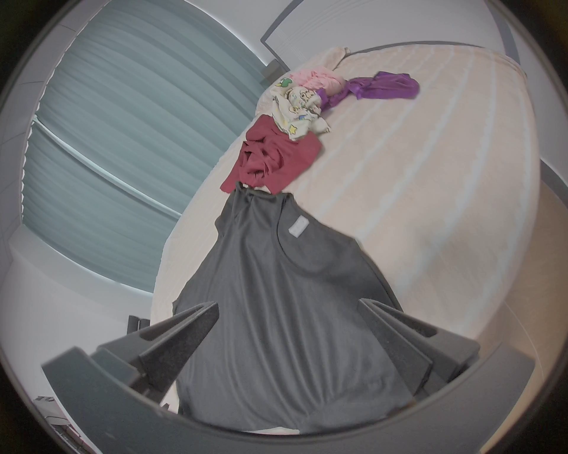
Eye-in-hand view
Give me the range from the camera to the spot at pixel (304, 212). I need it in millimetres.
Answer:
Close to 250 mm.
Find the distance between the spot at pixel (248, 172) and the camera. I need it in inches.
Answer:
I'd say 14.8 in.
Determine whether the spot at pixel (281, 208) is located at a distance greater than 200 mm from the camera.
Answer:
Yes
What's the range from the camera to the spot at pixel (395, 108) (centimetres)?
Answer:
It's 21.2 cm away.
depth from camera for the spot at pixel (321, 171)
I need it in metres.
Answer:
Its depth is about 0.275 m.
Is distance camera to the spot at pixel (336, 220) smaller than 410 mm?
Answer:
Yes
